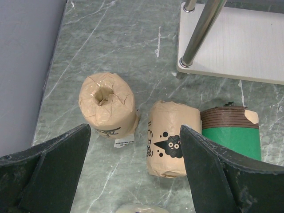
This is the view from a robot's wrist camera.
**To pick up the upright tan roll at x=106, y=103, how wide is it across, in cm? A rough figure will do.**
The real width of the upright tan roll at x=106, y=103 is roughly 9 centimeters.

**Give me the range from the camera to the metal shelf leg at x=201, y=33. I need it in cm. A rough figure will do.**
The metal shelf leg at x=201, y=33 sits 29 centimeters from the camera.

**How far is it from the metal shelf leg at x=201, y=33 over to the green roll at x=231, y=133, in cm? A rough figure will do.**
The distance from the metal shelf leg at x=201, y=33 to the green roll at x=231, y=133 is 19 centimeters.

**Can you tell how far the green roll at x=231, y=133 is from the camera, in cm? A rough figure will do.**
Measured from the camera, the green roll at x=231, y=133 is 31 centimeters away.

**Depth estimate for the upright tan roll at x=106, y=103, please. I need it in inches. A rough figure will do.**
The upright tan roll at x=106, y=103 sits 12 inches from the camera.

